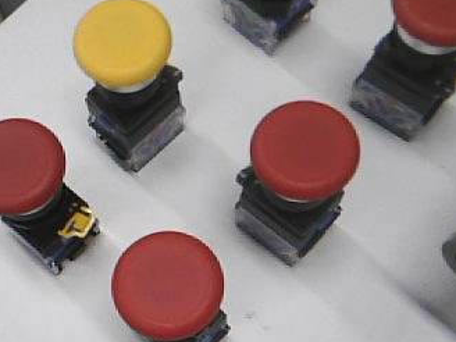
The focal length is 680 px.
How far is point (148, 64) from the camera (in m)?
0.26
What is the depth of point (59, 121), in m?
0.34
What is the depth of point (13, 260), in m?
0.32
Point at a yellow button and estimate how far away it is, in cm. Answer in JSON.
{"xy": [123, 36], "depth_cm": 25.8}
